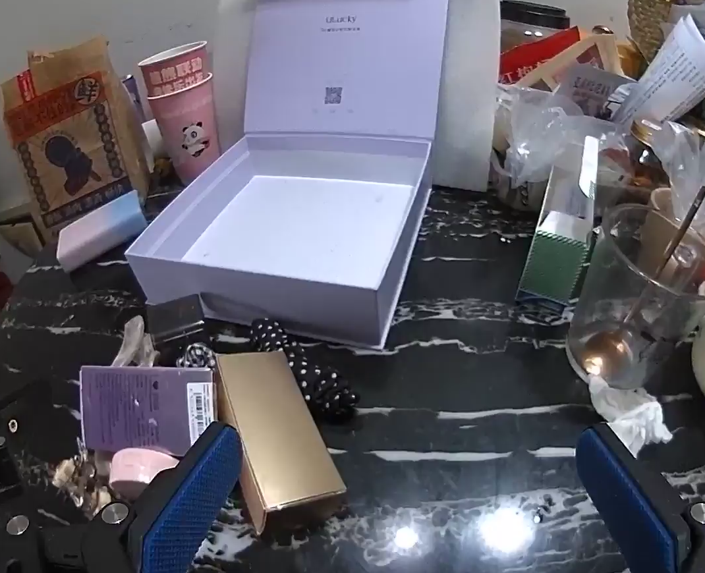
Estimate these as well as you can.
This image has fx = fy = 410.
does the spot at pixel [234, 66] exceed 36 inches in distance from the camera
(Y/N)
=> N.
From where the camera sits, does the spot at pixel [304, 373] lie nearer than the spot at pixel [410, 276]? (Y/N)
=> Y.
Which of these is closer to the viewer: the spot at pixel [698, 29] or the spot at pixel [98, 496]?
=> Closer: the spot at pixel [98, 496]
Of the two, the spot at pixel [372, 331] and the spot at pixel [317, 124], which is closest to the camera?
=> I'd say the spot at pixel [372, 331].
